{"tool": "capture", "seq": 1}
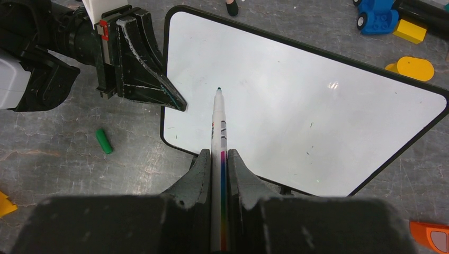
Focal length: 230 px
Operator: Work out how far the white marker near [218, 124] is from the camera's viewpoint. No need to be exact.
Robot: Approximately 150 mm
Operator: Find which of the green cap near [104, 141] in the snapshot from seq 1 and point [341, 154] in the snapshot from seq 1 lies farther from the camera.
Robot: The green cap near [104, 141] in the snapshot from seq 1
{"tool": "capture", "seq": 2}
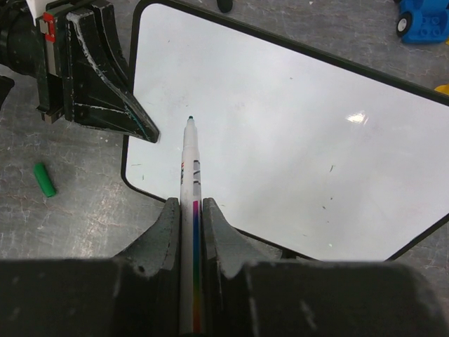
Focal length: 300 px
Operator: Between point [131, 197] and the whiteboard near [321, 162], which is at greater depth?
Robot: Point [131, 197]
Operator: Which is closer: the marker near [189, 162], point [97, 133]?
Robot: The marker near [189, 162]
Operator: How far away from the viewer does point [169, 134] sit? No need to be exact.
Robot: Approximately 278 mm
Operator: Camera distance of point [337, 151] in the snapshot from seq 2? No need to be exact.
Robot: Approximately 259 mm
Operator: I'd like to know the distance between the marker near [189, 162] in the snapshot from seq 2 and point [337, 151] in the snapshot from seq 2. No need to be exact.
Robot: Approximately 155 mm
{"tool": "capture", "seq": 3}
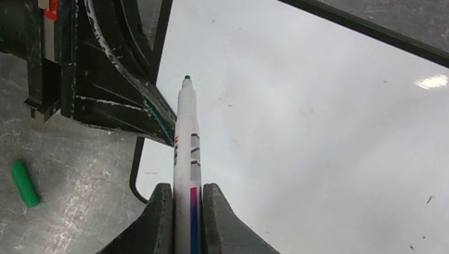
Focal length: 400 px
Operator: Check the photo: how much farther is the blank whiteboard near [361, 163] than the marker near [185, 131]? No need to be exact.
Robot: Approximately 98 mm
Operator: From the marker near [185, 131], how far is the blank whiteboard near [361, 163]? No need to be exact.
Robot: Approximately 141 mm
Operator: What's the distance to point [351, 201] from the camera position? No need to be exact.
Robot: Approximately 273 mm
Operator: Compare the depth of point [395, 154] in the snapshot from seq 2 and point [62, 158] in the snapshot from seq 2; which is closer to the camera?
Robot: Point [395, 154] in the snapshot from seq 2
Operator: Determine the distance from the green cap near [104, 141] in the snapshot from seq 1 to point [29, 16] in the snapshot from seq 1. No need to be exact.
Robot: Approximately 198 mm
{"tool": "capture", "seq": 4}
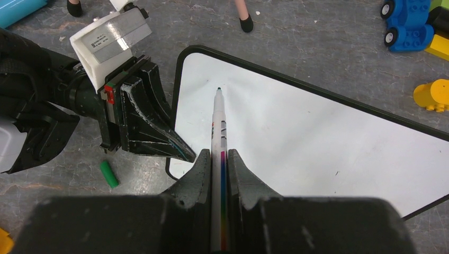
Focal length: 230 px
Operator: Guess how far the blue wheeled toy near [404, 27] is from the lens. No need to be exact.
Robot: Approximately 357 mm
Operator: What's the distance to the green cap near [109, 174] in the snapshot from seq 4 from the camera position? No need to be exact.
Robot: Approximately 346 mm
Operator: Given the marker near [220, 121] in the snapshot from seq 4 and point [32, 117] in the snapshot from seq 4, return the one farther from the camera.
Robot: Point [32, 117] in the snapshot from seq 4
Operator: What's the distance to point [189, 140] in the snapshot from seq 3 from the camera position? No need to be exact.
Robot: Approximately 148 mm
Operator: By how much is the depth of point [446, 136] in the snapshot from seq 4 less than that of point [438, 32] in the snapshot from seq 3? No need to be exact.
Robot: 216 mm
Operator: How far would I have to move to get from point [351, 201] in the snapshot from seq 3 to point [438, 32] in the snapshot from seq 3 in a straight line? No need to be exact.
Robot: Approximately 221 mm
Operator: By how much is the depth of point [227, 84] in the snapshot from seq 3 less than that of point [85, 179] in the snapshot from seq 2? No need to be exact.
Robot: 123 mm
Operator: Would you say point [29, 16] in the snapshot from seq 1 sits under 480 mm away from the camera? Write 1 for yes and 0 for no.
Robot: 1
